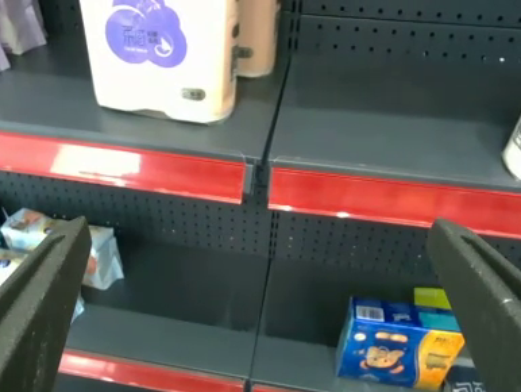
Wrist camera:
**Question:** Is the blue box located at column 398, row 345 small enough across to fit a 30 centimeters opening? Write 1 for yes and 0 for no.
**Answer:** 1

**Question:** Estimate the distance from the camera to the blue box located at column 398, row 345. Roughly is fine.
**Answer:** 62 centimeters

